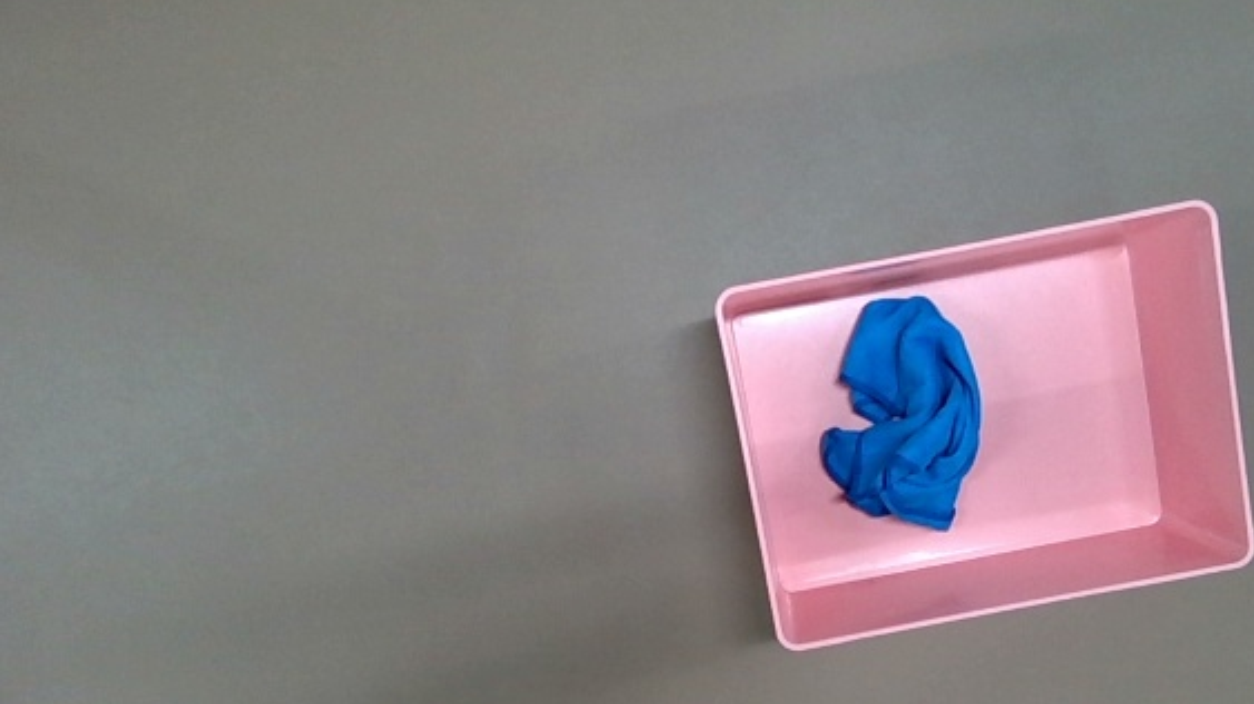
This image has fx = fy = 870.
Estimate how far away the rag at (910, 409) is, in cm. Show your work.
Actual size: about 9.5 cm
Edges: (849, 393), (978, 427)
Size in pixels = sqrt((978 - 849)^2 + (427 - 393)^2) = 133 px
Distance = focal length * actual size / size in pixels = 870 * 9.5 / 133 = 62.1 cm
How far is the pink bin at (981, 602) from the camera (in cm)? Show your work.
Actual size: about 33.5 cm
Edges: (747, 473), (1235, 381)
Size in pixels = sqrt((1235 - 747)^2 + (473 - 381)^2) = 497 px
Distance = focal length * actual size / size in pixels = 870 * 33.5 / 497 = 58.6 cm
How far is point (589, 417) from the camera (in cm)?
64.4
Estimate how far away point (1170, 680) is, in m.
0.670
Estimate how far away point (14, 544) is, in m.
0.653
